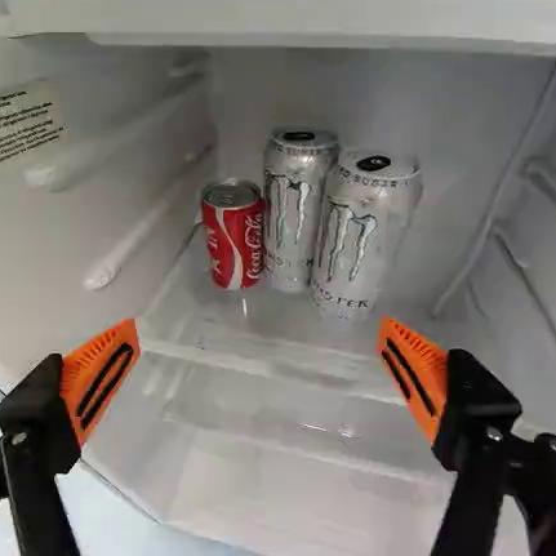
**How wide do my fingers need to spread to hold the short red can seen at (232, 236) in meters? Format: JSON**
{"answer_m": 0.050}

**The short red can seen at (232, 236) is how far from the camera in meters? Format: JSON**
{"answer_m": 0.277}

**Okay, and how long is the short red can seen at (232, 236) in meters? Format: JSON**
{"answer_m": 0.106}

